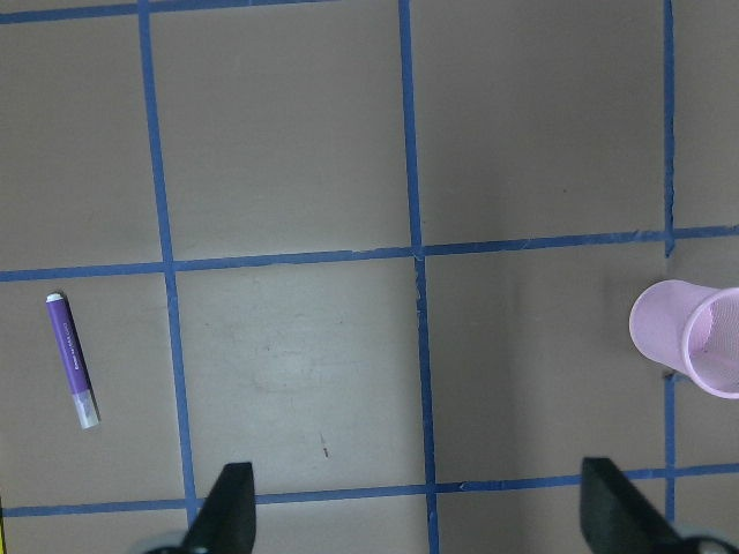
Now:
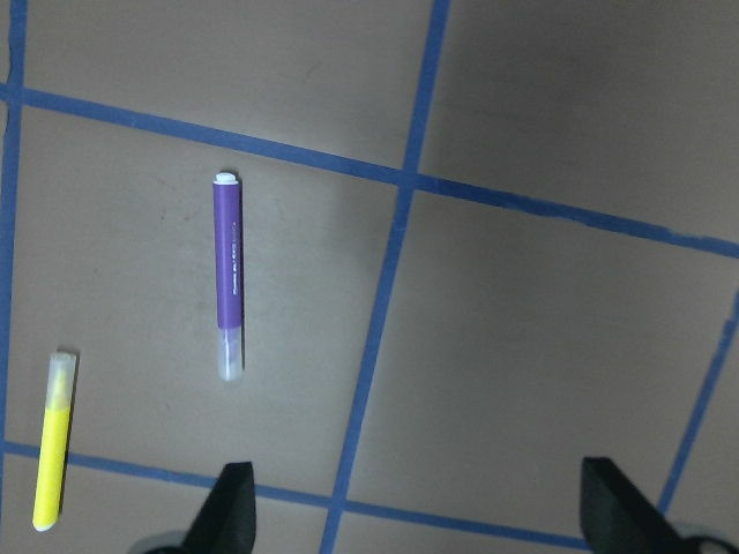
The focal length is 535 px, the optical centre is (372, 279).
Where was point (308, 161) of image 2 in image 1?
[103, 272]
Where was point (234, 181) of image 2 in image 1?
[59, 297]
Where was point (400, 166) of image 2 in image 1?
[160, 260]
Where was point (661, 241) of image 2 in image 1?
[348, 260]
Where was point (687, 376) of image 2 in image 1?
[407, 347]
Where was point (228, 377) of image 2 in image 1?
[91, 429]
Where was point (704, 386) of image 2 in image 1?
[423, 350]
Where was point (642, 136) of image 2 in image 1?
[307, 198]
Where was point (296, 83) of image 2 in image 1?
[82, 228]
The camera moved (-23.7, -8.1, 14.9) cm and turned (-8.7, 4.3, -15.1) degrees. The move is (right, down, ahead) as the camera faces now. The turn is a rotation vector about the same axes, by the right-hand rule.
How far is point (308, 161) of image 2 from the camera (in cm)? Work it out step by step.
Match in image 1: (103, 272)
Lens distortion: small
Without the rotation = (103, 272) rotated by (8.7, -4.3, 15.1) degrees = (67, 108)
Shift in x = 67 - 308 = -241 px
Pixels from centre = 67 - 372 = -305 px
Depth = (focal length × move right - pixels from centre × move ahead) / shift = (535 × (-23.7) - (-305) × 14.9) / (-241) = (-12679.5 - (-4544.5)) / (-241) = -8135 / (-241) = 33.8 cm
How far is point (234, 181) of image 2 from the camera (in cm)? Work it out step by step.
Match in image 1: (59, 297)
Lens distortion: small
Without the rotation = (59, 297) rotated by (8.7, -4.3, 15.1) degrees = (14, 122)
Shift in x = 14 - 234 = -220 px
Pixels from centre = 14 - 372 = -358 px
Depth = (focal length × move right - pixels from centre × move ahead) / shift = (535 × (-23.7) - (-358) × 14.9) / (-220) = (-12679.5 - (-5334.2)) / (-220) = -7345.3 / (-220) = 33.4 cm
